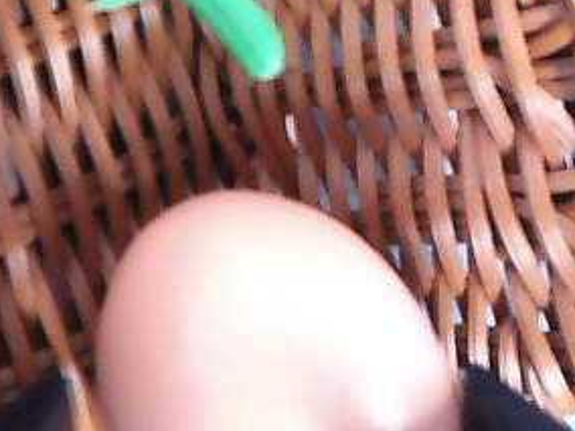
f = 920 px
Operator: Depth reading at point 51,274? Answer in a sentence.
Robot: Measured from the camera, point 51,274 is 13.2 cm away.
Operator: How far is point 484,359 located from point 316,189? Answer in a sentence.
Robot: As the crow flies, point 484,359 to point 316,189 is 3.5 cm.
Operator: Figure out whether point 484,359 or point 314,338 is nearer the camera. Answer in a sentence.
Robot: Of point 314,338 and point 484,359, the shallower in depth is point 314,338.
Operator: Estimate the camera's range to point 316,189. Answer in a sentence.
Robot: Measured from the camera, point 316,189 is 13.9 cm away.
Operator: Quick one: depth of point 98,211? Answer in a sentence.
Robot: Measured from the camera, point 98,211 is 13.7 cm away.
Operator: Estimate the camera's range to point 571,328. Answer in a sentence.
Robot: The distance from the camera to point 571,328 is 12.7 cm.
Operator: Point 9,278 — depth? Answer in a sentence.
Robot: From the lens, point 9,278 is about 12.9 cm away.
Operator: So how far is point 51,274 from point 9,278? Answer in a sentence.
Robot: The direct distance between point 51,274 and point 9,278 works out to 0.6 cm.
